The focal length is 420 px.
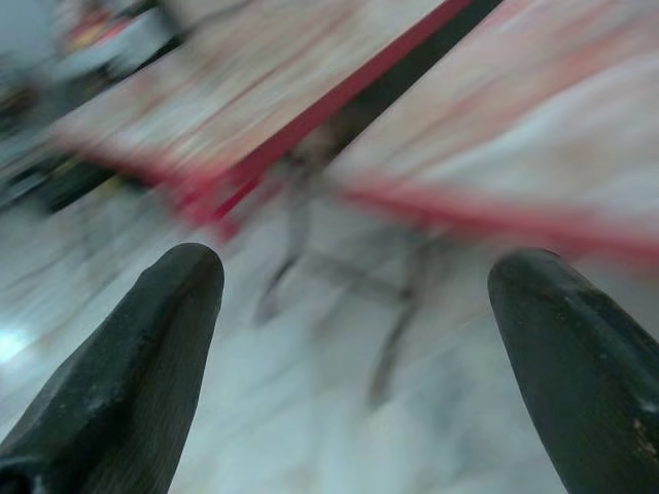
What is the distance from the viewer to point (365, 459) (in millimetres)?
787

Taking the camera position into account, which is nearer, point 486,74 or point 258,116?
point 486,74

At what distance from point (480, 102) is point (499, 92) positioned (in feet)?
0.040

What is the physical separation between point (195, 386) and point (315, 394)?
88.5cm

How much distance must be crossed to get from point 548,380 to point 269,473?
0.867 metres

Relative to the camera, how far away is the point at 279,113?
1.187 ft

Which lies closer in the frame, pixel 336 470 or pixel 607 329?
pixel 607 329

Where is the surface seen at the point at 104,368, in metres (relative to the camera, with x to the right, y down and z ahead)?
(-0.032, 0.018, 0.059)

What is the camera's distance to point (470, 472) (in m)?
0.742

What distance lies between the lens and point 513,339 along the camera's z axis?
3.60 inches

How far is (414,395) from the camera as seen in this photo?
0.834 metres

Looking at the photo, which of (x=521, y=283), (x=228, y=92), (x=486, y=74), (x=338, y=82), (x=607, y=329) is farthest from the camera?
(x=228, y=92)

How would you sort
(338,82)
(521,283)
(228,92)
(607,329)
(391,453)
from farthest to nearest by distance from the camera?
(391,453)
(228,92)
(338,82)
(521,283)
(607,329)

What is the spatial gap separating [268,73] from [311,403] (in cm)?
69.2

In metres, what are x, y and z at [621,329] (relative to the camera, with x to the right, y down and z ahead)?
(0.047, 0.014, 0.066)

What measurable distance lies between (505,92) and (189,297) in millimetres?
213

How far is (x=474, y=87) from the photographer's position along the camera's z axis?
0.242 m

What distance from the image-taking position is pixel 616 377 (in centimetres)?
6.0

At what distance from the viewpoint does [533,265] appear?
0.296ft

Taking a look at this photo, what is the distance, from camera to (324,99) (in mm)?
357

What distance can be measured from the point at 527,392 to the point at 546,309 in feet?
0.064

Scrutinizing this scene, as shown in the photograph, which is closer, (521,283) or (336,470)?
(521,283)

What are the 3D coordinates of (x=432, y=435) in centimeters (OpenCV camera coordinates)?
(19.8, 36.3, 78.3)
